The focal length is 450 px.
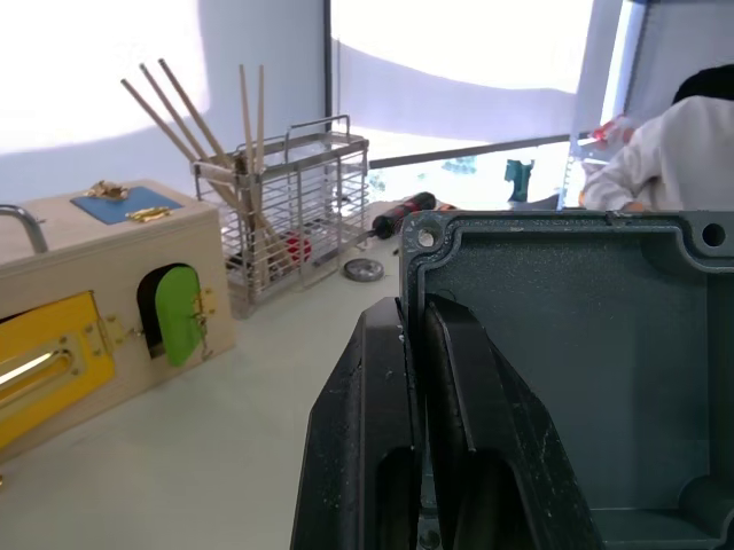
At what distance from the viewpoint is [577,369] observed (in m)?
0.11

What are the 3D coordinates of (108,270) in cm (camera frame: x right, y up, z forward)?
(-17.9, 0.2, 30.7)

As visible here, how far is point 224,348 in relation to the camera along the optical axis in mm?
394

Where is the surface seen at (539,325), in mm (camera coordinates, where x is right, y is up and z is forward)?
(40, -12, 106)

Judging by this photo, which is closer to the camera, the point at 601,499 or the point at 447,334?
the point at 447,334

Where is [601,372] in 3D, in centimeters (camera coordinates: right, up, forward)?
(5.5, -2.4, 10.6)

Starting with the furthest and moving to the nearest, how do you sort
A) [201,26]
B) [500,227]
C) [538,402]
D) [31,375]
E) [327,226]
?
[201,26] → [327,226] → [31,375] → [500,227] → [538,402]

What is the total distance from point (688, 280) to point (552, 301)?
1.27 inches

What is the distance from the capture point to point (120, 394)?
337mm

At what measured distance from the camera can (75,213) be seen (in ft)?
1.09

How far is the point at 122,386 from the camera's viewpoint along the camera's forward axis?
13.22 inches

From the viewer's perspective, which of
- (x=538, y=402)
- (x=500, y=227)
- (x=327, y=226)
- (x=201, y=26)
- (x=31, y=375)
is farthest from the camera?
(x=201, y=26)

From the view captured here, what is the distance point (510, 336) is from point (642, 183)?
1020 mm

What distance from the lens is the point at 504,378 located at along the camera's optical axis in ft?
0.22

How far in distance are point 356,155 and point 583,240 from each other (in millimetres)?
449

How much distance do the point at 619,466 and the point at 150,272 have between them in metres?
0.32

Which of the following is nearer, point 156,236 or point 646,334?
point 646,334

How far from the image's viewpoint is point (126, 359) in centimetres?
33.3

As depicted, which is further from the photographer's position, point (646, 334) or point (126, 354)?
point (126, 354)

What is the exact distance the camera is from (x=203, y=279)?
36.4 cm

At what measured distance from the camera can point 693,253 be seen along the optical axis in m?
0.10

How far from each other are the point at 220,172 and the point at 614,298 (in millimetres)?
366

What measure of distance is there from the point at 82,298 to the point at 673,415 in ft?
1.07
